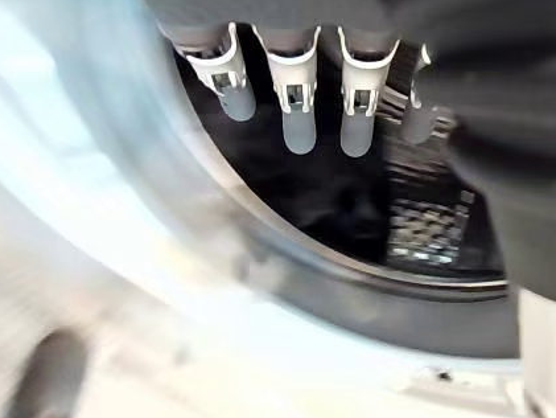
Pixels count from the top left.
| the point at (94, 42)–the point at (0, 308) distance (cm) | 37.7 |
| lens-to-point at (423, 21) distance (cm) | 7.0 |
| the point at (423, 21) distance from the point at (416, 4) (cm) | 0.3 |
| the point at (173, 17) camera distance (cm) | 10.5 |
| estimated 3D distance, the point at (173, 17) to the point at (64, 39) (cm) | 9.2 |
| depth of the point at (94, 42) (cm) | 18.0 |
